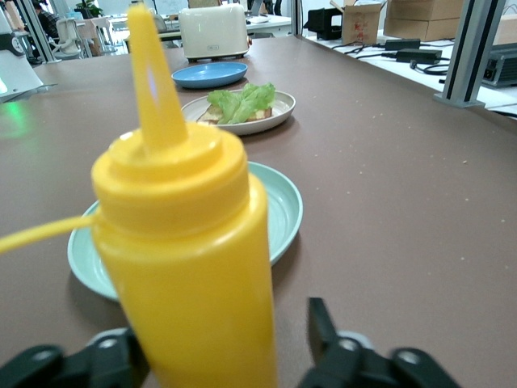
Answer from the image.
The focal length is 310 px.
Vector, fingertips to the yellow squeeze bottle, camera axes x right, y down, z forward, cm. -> -0.5, -5.4, -10.1
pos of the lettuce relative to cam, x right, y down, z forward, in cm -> -3.6, -14.1, 49.9
